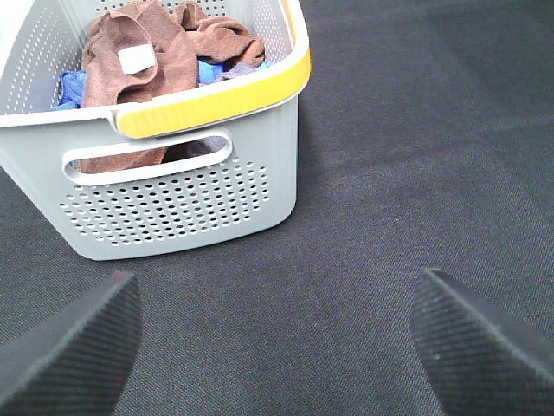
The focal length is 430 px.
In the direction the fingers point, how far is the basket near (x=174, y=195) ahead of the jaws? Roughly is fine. 23 centimeters
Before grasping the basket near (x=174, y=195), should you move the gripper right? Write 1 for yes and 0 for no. 0
